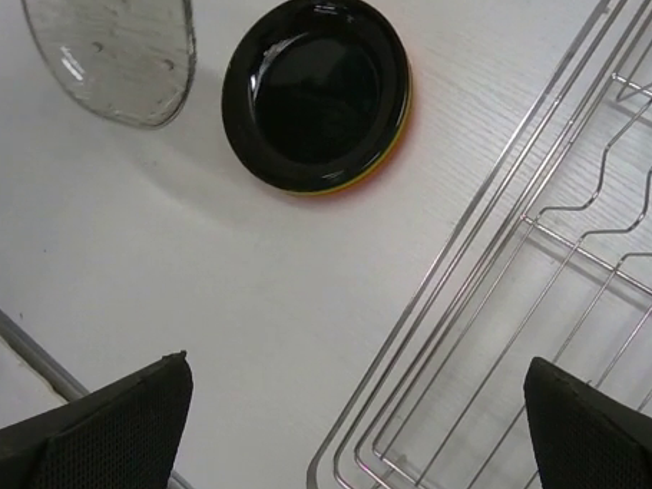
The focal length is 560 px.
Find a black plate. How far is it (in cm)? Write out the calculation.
Position in the image: (317, 82)
Opposite edges: (245, 165), (387, 23)
Size in pixels = √((387 - 245)² + (165 - 23)²) = 201 px
Physical size ≈ 14.8 cm
Depth = focal length × physical size / size in pixels = 560 × 14.8 / 201 = 41.2 cm
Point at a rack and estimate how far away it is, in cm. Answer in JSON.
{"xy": [645, 241], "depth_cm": 37.7}
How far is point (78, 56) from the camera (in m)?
0.51
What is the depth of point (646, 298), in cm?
37.6
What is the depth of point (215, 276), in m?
0.47
